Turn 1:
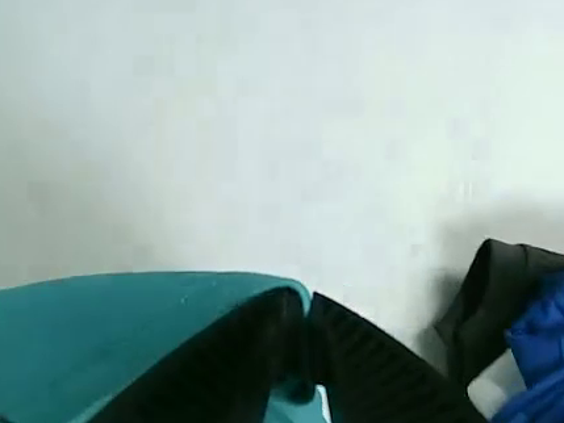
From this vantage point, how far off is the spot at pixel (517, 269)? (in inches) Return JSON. {"answer_in": 11.2}
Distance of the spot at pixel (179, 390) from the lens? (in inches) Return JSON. {"answer_in": 4.0}
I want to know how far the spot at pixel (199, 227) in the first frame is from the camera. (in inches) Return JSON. {"answer_in": 13.0}
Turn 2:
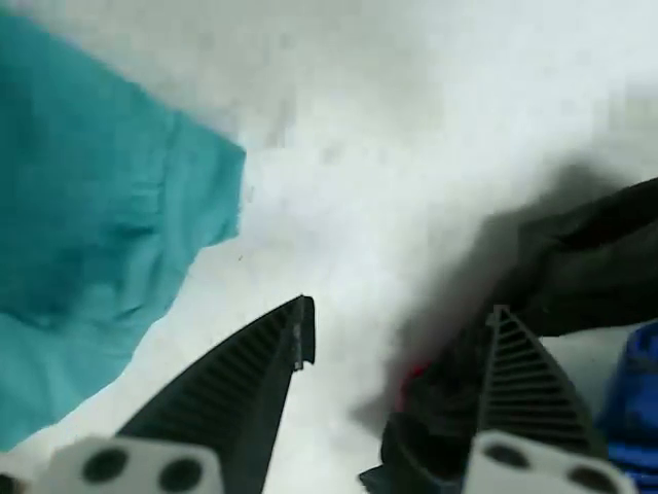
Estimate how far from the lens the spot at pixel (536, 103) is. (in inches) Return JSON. {"answer_in": 6.0}
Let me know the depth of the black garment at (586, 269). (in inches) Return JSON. {"answer_in": 5.7}
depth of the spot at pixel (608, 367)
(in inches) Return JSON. {"answer_in": 5.2}
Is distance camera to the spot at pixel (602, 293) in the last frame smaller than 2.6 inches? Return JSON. {"answer": false}
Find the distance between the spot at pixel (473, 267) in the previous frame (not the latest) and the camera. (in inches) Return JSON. {"answer_in": 11.9}
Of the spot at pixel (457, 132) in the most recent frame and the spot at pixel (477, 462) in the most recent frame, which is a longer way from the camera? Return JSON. {"answer": "spot at pixel (457, 132) in the most recent frame"}
